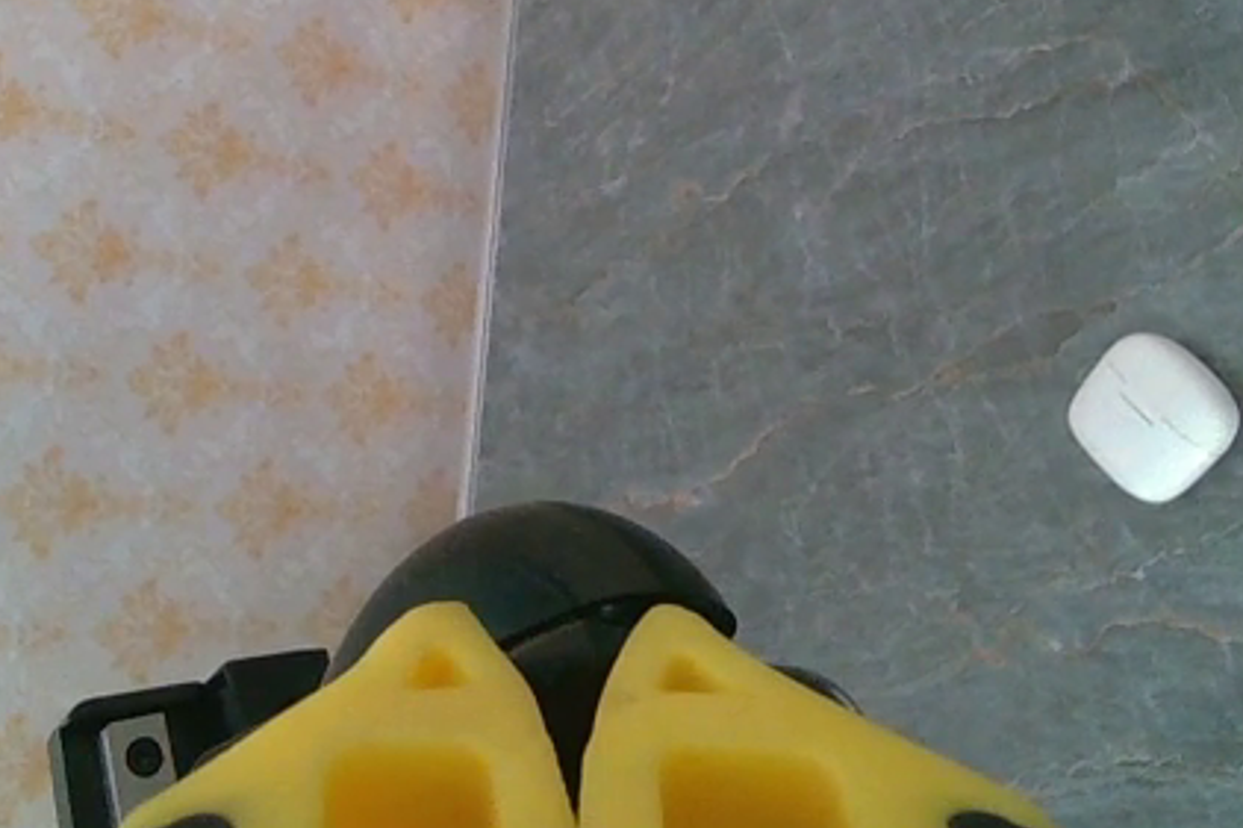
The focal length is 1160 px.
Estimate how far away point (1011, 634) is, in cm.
39.9
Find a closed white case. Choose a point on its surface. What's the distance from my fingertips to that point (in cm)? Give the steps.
Where the fingertips would meet: at (587, 683), depth ≈ 9.3 cm
Closed white case: at (1153, 416), depth ≈ 35.0 cm
Ahead = object depth - fingertip depth = 35.0 - 9.3 = 25.7 cm
Right of the fingertips ≈ 17.4 cm
Down from the fingertips ≈ 1.6 cm
Distance = √(ahead² + right² + down²) = √(25.7² + 17.4² + 1.6²) = 31.1 cm
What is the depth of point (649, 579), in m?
0.10
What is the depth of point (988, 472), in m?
0.41
